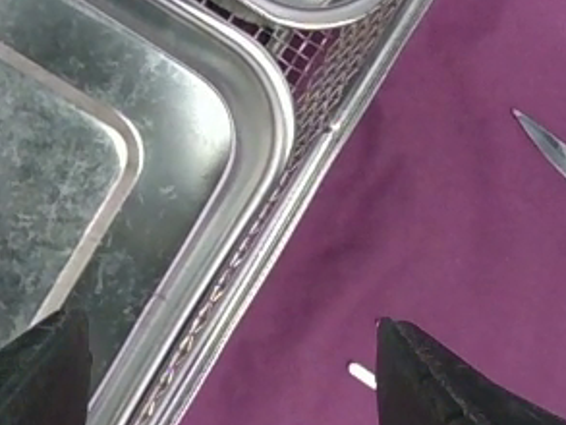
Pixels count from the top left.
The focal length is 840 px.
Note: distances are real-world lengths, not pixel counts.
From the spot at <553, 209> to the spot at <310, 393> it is 106 millimetres.
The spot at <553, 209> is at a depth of 295 millimetres.
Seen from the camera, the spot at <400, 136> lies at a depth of 282 millimetres.
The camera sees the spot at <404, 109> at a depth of 282 millimetres.
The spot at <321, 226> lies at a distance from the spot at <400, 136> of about 41 millimetres.
